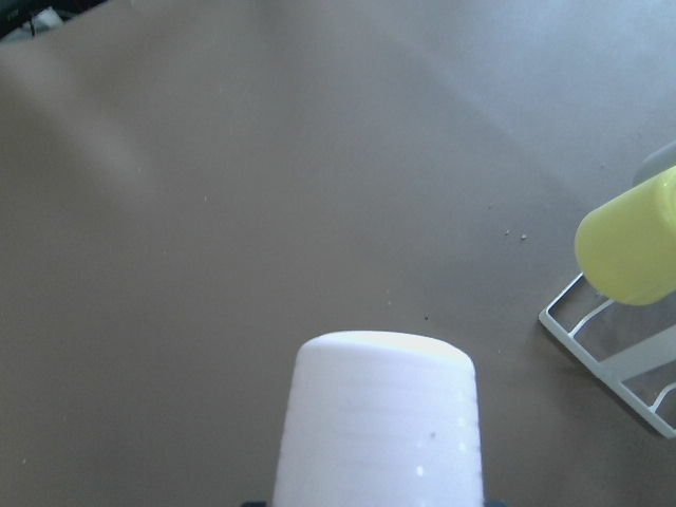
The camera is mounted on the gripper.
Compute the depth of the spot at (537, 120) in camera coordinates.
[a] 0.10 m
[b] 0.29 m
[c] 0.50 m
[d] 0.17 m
c

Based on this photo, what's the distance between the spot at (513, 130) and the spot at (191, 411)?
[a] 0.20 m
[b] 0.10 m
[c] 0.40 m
c

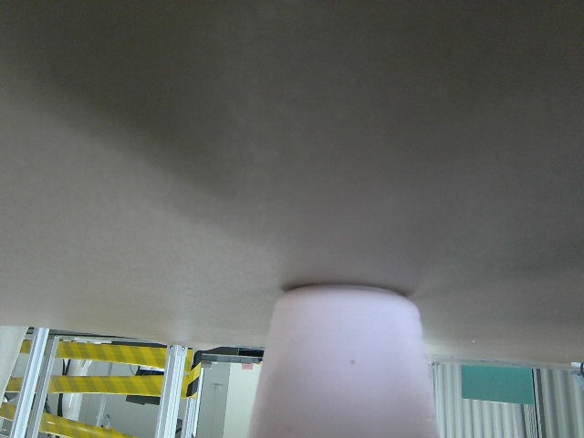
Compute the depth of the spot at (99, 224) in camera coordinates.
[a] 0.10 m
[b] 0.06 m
a

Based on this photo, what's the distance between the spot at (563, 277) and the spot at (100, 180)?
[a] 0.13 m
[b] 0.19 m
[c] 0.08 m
a

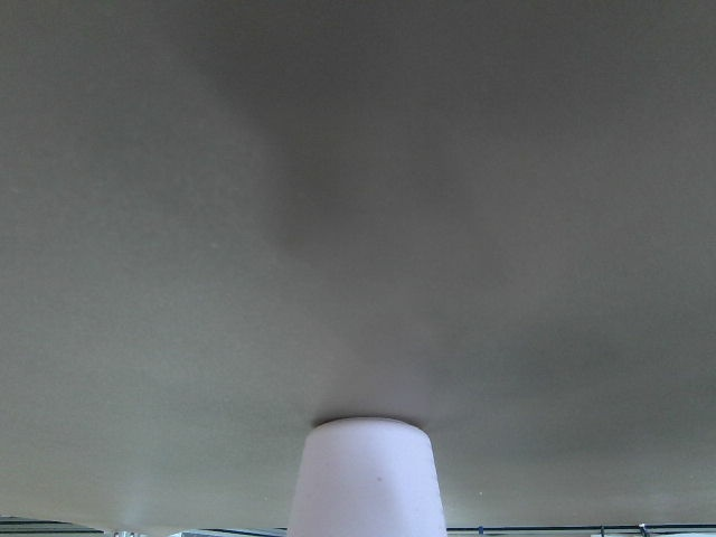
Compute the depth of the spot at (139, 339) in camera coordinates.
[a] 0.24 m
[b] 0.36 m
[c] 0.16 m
c

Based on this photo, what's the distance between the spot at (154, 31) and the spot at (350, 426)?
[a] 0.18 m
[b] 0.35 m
a

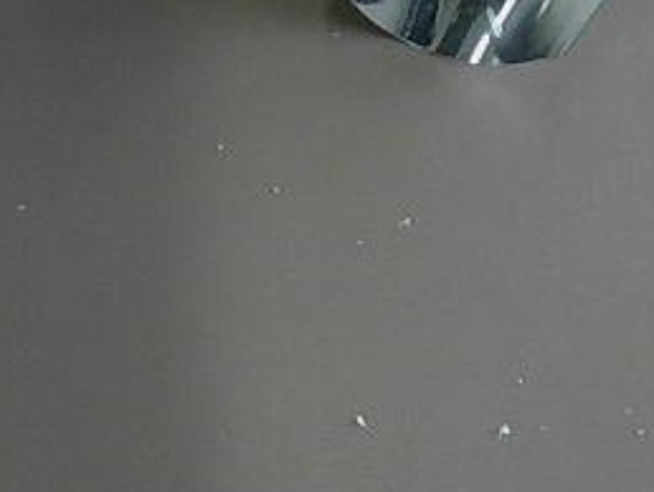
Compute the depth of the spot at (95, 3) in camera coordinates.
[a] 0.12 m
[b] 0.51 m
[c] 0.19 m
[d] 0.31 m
d

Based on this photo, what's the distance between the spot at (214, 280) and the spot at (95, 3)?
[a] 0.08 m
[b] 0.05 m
a

